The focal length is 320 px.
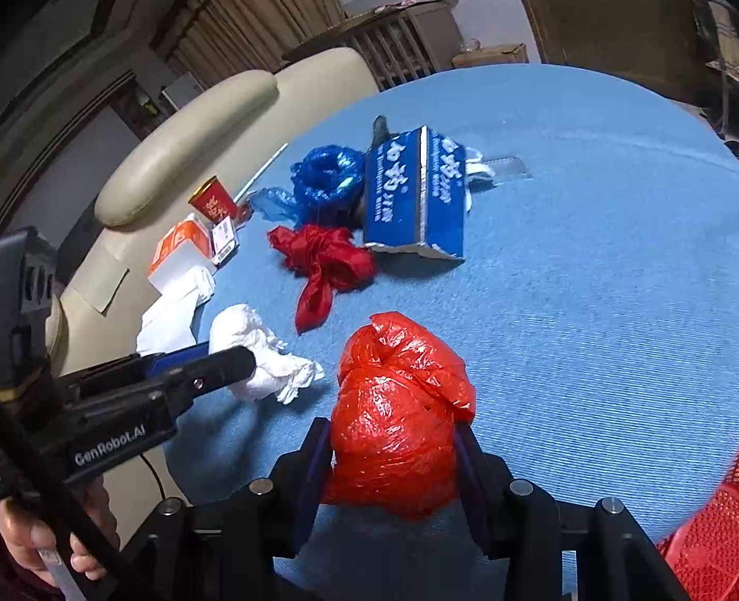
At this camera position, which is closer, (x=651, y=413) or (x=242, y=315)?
(x=651, y=413)

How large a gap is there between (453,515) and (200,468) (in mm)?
207

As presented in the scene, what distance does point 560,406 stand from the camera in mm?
130

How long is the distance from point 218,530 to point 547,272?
0.207m

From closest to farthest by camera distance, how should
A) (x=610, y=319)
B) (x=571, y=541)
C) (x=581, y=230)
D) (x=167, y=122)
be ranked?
(x=571, y=541) → (x=610, y=319) → (x=581, y=230) → (x=167, y=122)

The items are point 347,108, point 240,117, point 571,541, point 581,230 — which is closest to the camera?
point 571,541

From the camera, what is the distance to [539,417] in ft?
0.433

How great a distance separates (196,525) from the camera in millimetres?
59

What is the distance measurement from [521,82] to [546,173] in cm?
32.8

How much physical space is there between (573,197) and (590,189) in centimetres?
2.0

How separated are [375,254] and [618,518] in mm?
243

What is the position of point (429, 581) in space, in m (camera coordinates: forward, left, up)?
(0.104, -0.026, -0.129)

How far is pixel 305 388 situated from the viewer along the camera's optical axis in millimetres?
213

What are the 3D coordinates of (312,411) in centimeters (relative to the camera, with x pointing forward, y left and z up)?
(19.8, 3.8, -7.1)

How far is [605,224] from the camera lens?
0.178m

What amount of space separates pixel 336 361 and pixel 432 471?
0.131 m

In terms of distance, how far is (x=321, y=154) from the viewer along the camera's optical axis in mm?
262

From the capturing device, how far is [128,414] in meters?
0.085

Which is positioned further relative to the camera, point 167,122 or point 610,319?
point 167,122

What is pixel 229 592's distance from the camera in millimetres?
36

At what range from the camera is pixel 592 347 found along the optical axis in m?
0.138

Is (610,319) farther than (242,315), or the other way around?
(242,315)

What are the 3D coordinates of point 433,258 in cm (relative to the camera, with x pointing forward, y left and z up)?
(23.1, -4.7, 3.1)
